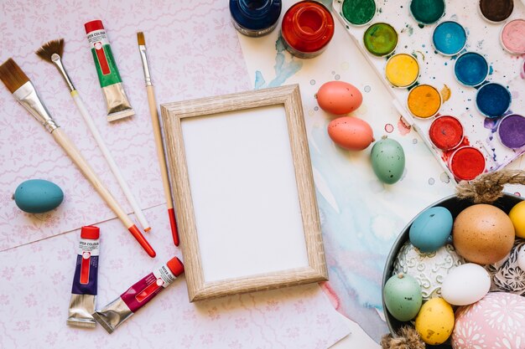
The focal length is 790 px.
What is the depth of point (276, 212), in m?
0.676
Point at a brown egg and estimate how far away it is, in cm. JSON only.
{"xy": [483, 233], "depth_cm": 59.7}
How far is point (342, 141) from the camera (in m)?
0.676
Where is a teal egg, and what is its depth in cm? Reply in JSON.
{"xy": [38, 196], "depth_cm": 66.9}
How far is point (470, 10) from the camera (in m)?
0.689
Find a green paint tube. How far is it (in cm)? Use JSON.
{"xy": [107, 72], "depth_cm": 68.9}
